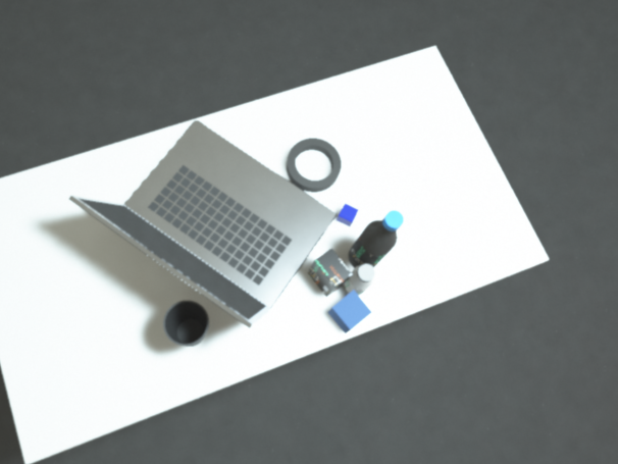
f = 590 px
### Distance of the laptop @ column 219, row 222 from camera < 100 in?
Yes.

### Depth reading at the bottle @ column 376, row 240? No need to be exact.
39 in.

### nearer the camera? the block @ column 350, row 312 or point column 603, row 100
The block @ column 350, row 312.

### I want to know how far point column 171, row 238 is from the block @ column 350, row 312. No need to be exact.
14 in.

